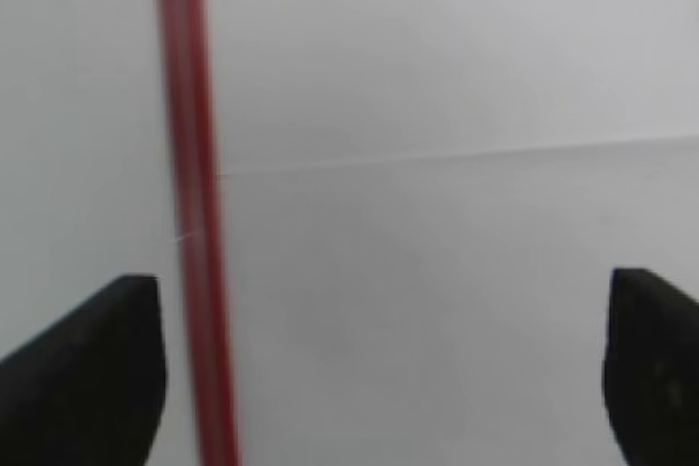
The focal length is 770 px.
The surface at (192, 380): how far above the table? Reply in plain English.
It's 0mm up.
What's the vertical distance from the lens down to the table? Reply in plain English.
The camera is at 193mm.
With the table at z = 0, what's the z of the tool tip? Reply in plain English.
I'd estimate 83mm.
